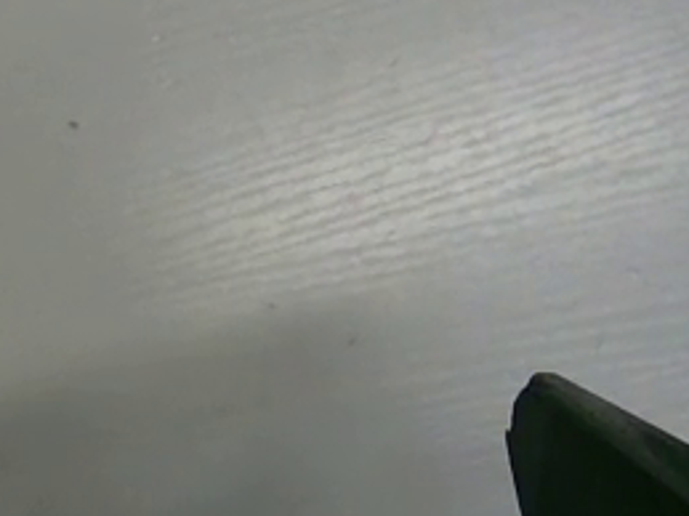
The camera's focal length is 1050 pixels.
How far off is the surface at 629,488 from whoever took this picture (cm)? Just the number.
11.3
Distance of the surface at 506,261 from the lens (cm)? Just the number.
24.8
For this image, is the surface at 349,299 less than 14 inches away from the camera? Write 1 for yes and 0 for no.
1
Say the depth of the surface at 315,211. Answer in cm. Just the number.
24.6
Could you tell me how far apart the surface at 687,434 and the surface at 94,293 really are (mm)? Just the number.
140
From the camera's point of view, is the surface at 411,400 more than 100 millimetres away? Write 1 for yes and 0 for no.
1
